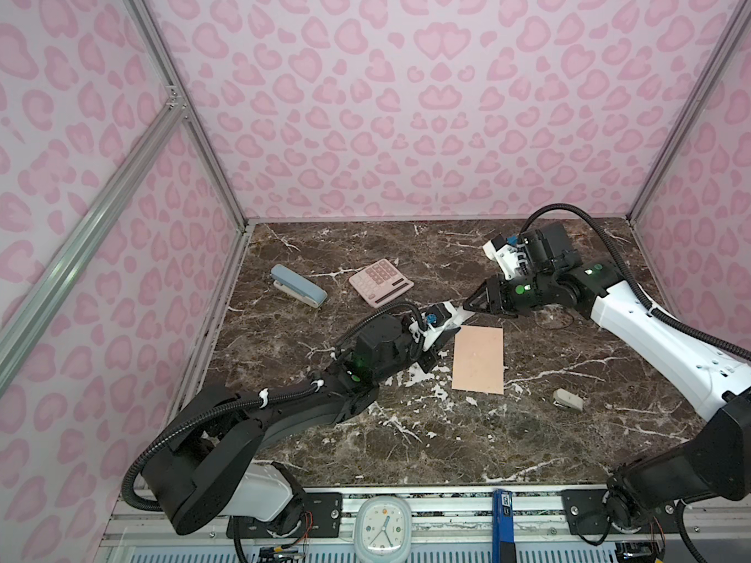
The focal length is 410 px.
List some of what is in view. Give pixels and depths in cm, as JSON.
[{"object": "peach paper envelope", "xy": [477, 366], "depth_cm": 93.8}, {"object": "grey blue stapler", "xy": [293, 284], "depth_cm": 102.8}, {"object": "pink calculator", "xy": [381, 281], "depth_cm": 106.6}, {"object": "white analog clock", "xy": [382, 528], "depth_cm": 70.8}, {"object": "small beige eraser", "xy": [562, 396], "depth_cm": 84.9}, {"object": "aluminium base rail", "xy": [448, 523], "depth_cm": 74.2}]
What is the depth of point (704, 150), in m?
0.98
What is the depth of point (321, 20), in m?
0.86
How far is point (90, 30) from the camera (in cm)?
72.2
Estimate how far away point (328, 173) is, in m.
1.15
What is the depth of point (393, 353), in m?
0.66
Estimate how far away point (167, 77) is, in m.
0.90
